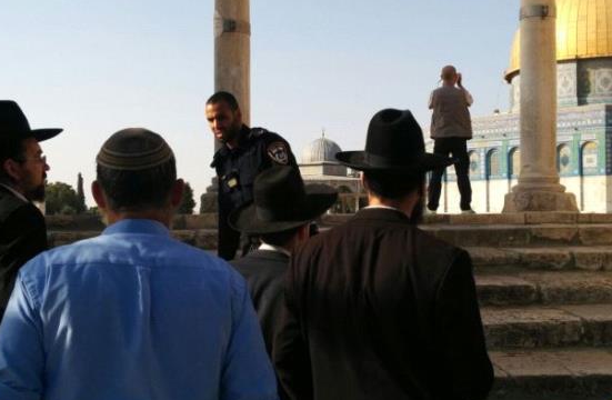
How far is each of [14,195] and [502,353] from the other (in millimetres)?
3112

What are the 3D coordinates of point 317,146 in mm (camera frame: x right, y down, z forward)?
(912, -4420, 66188)

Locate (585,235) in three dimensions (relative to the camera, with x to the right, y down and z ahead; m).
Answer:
(2.55, 0.32, 7.32)

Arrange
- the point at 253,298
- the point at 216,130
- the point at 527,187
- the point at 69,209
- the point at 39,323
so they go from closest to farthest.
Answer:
the point at 39,323 < the point at 253,298 < the point at 216,130 < the point at 527,187 < the point at 69,209

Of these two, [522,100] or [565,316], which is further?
[522,100]

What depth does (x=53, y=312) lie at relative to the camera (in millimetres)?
1568

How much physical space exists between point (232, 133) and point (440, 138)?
5.40 metres

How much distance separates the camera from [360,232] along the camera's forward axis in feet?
6.92

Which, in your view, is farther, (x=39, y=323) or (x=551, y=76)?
(x=551, y=76)

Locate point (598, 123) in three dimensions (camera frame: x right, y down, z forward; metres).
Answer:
(12.37, -3.22, 33.95)

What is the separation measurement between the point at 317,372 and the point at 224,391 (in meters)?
0.47

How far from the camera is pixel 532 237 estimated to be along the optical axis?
7.31 m

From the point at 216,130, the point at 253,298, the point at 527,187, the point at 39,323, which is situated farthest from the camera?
the point at 527,187

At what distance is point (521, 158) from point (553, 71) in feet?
4.20

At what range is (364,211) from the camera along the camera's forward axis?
2.16 m

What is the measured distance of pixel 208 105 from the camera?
467cm

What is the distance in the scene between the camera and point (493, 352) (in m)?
4.68

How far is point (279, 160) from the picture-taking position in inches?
179

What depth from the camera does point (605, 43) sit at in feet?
118

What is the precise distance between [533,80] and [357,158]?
933 centimetres

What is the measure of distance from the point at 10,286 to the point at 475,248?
16.5 ft

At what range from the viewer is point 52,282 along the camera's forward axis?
1579mm
